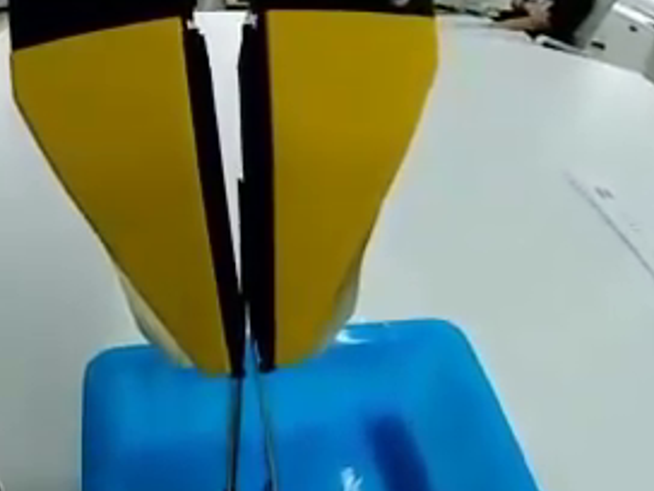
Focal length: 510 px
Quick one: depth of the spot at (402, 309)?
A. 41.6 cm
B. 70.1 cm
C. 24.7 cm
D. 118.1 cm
C
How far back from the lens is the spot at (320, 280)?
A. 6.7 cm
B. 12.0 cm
A
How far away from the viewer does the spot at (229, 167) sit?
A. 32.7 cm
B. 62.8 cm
A
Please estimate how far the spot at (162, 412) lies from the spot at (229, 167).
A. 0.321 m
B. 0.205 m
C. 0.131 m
B
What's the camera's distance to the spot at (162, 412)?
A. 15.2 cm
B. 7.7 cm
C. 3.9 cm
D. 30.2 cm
A
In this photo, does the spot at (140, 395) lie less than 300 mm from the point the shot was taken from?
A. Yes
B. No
A
